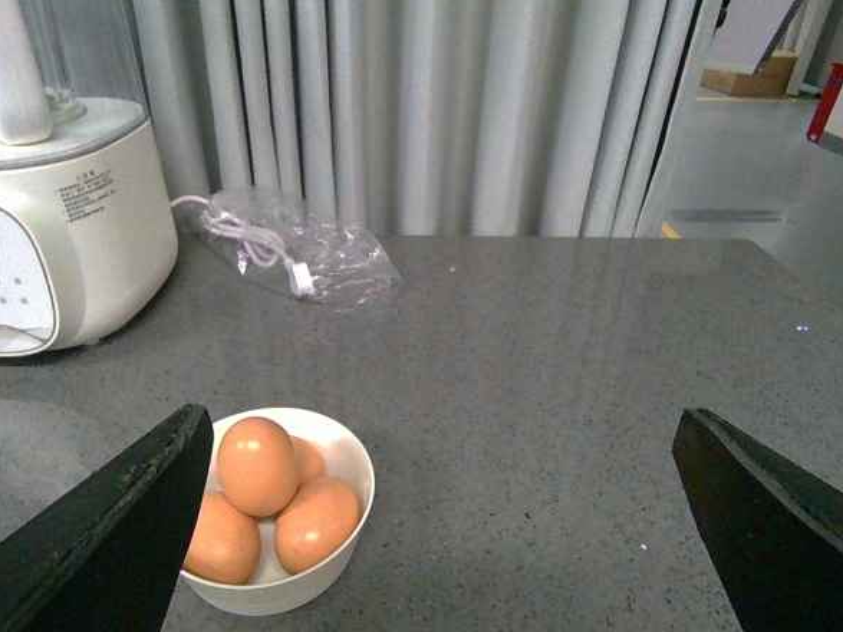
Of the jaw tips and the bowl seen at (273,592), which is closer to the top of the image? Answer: The jaw tips
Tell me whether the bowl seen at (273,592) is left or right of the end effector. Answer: Left
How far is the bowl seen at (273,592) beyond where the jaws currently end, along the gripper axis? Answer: About 3.2 inches
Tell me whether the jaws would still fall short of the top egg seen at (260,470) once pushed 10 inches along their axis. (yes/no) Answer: No
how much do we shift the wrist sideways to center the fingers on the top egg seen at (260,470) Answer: Left: 2.8 inches
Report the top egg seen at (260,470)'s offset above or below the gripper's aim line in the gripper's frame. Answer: Down: 5.7 inches
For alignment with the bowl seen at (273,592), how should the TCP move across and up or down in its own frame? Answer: Left: 2.4 inches and down: 7.0 inches
